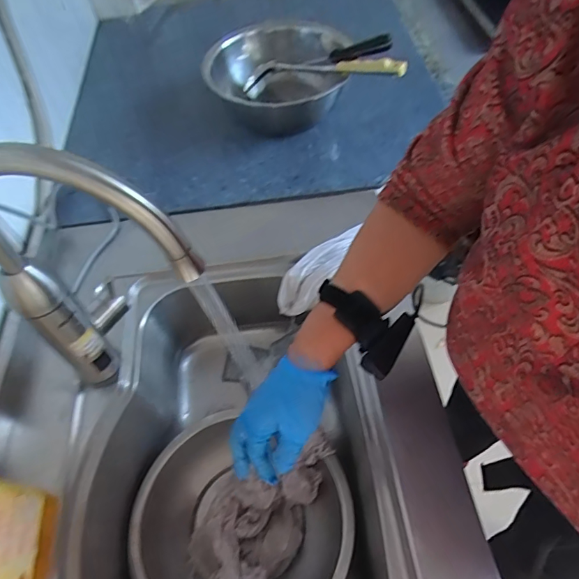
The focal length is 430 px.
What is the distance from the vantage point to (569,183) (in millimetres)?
196

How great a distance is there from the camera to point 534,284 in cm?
22.5

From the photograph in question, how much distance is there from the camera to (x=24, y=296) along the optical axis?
1.368 feet

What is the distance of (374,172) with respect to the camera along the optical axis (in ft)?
2.528

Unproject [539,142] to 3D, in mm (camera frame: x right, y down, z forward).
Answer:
(145, -85, 249)

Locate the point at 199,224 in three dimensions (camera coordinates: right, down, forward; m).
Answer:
(-0.154, -0.111, 0.736)

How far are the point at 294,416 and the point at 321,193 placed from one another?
46.1 centimetres

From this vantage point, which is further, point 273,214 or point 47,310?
point 273,214

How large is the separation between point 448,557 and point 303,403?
234 mm

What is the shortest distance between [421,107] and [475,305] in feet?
2.211

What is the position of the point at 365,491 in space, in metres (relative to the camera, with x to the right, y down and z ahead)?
(0.099, 0.263, 0.557)

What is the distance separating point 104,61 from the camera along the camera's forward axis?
3.596 feet

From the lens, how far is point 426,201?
0.399 meters

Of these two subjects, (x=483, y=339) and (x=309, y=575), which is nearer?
(x=483, y=339)

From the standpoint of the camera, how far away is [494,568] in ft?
1.465

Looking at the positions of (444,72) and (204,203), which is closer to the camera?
(204,203)

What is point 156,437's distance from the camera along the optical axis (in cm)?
66.0

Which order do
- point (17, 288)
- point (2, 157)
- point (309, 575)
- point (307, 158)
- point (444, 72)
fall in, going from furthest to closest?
point (444, 72) > point (307, 158) > point (309, 575) > point (17, 288) > point (2, 157)

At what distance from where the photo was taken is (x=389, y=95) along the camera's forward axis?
0.868m

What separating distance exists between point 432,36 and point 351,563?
108.3cm

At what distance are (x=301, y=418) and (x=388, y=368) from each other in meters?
0.100

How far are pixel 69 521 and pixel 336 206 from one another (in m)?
0.595

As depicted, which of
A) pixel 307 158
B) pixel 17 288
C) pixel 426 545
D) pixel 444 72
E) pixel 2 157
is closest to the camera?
pixel 2 157
